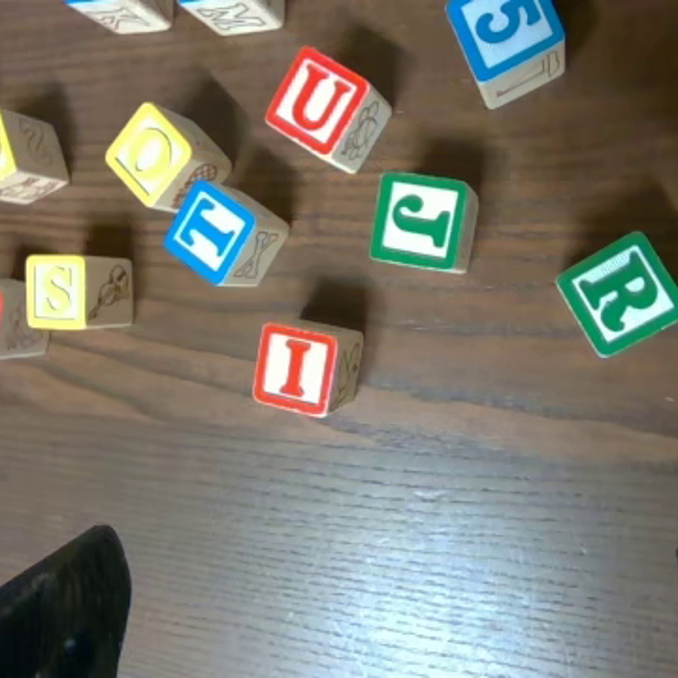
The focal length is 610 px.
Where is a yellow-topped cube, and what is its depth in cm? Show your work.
Pixel: (166, 157)
Edge pixels: (134, 192), (199, 127)
Apparent span = √((199 − 134)² + (192 − 127)²) = 92 px
Real span ≈ 3.7 cm
Depth = focal length × real span / apparent span = 610 × 3.7 / 92 = 24.5 cm
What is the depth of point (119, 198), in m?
0.273
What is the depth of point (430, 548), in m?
0.242
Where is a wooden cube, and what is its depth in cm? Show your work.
Pixel: (307, 360)
Edge pixels: (259, 362), (359, 376)
Apparent span = √((359 − 259)² + (376 − 362)²) = 101 px
Real span ≈ 3.9 cm
Depth = focal length × real span / apparent span = 610 × 3.9 / 101 = 23.6 cm
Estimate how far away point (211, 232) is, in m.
0.226
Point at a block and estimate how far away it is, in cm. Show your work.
Pixel: (328, 112)
Edge pixels: (283, 83), (375, 138)
Apparent span = √((375 − 283)² + (138 − 83)²) = 107 px
Real span ≈ 3.8 cm
Depth = focal length × real span / apparent span = 610 × 3.8 / 107 = 21.7 cm
